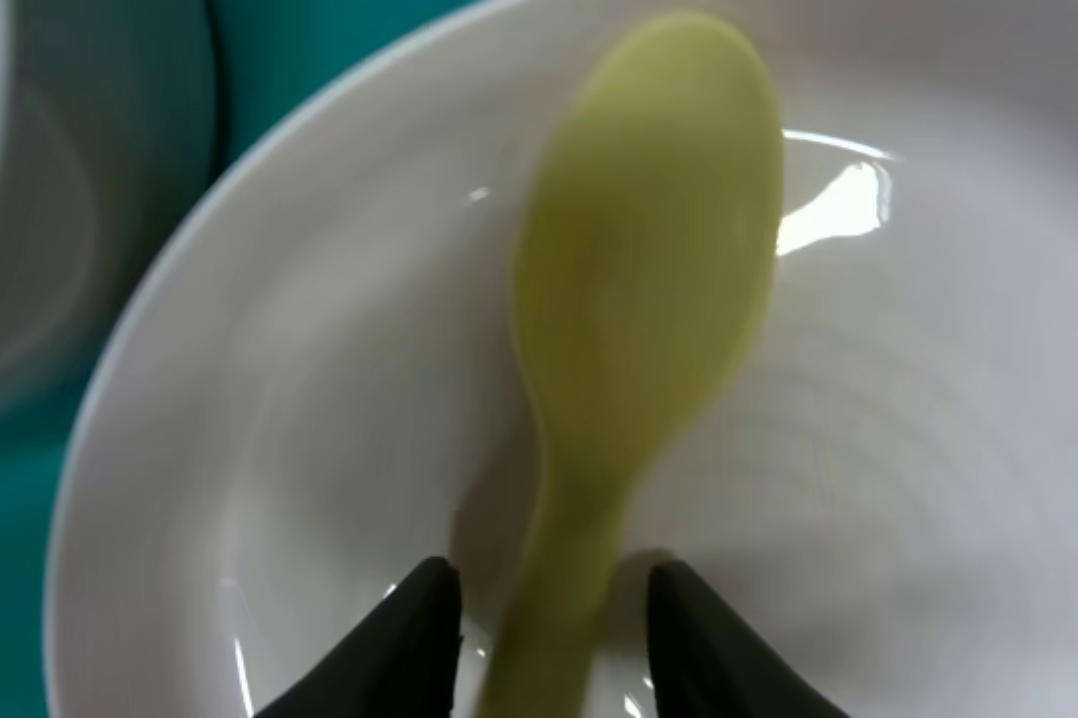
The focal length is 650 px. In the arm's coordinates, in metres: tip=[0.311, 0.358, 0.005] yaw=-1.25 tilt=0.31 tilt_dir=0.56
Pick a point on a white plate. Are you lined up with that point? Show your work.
White plate: pixel (923, 495)
Where the gripper would land: (550, 589)
Offset right in the picture: about 0.053 m
Offset up in the picture: about 0.015 m
Picture right, in the arm's axes = (cos(yaw), sin(yaw)) = (cos(-1.25), sin(-1.25)) = (0.315, -0.949)
Picture up, in the arm's axes = (-sin(yaw), cos(yaw)) = (0.949, 0.315)
Move = offset right * picture right + offset up * picture up = 0.053 * (0.315, -0.949) + 0.015 * (0.949, 0.315) = (0.031, -0.046) m
Goal = tip + move = (0.311, 0.358) + (0.031, -0.046) = (0.342, 0.312) m
Distance to move = sqrt(0.031^2 + (-0.046)^2) = 0.055 m
Lined up (within 0.02 m)? 0.055 >= 0.02, so no
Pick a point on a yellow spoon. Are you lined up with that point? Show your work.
Yellow spoon: pixel (647, 246)
Where the gripper would land: (550, 589)
Offset right in the picture: about 0.013 m
Offset up in the picture: about 0.051 m
Picture right, in the arm's axes = (cos(yaw), sin(yaw)) = (cos(-1.25), sin(-1.25)) = (0.315, -0.949)
Picture up, in the arm's axes = (-sin(yaw), cos(yaw)) = (0.949, 0.315)
Move = offset right * picture right + offset up * picture up = 0.013 * (0.315, -0.949) + 0.051 * (0.949, 0.315) = (0.052, 0.004) m
Goal = tip + move = (0.311, 0.358) + (0.052, 0.004) = (0.363, 0.362) m
Distance to move = sqrt(0.052^2 + 0.004^2) = 0.052 m
Lined up (within 0.02 m)? 0.052 >= 0.02, so no
